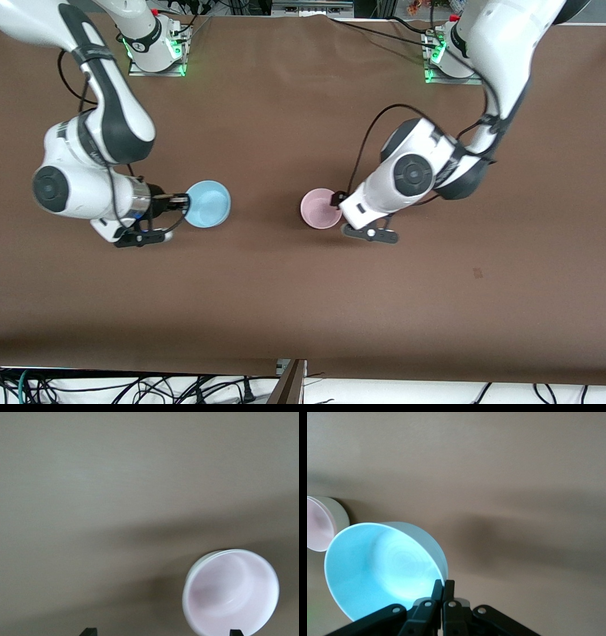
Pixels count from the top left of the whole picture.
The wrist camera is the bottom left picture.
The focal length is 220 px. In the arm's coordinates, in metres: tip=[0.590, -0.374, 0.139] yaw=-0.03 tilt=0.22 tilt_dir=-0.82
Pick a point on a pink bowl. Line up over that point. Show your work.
Pink bowl: at (231, 593)
Going straight down, the gripper lands at: (153, 568)
Error right in the picture ≈ 0.110 m
Error up in the picture ≈ -0.041 m
Picture right, in the arm's axes = (cos(yaw), sin(yaw)) = (cos(-0.03), sin(-0.03)) = (1.000, -0.030)
Picture up, in the arm's axes = (-sin(yaw), cos(yaw)) = (0.030, 1.000)
Move = error right * picture right + error up * picture up = 0.110 * (1.000, -0.030) + (-0.041) * (0.030, 1.000) = (0.109, -0.044) m
New position = tip + move = (0.590, -0.374) + (0.109, -0.044) = (0.699, -0.418) m
Length of the move = sqrt(0.109^2 + (-0.044)^2) = 0.118 m
Lined up already (within 0.02 m)? 0.118 >= 0.02, so no
